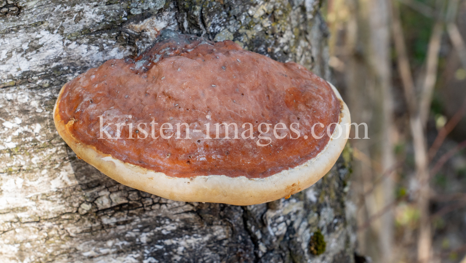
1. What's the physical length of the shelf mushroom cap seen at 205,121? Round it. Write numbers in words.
eighteen centimetres
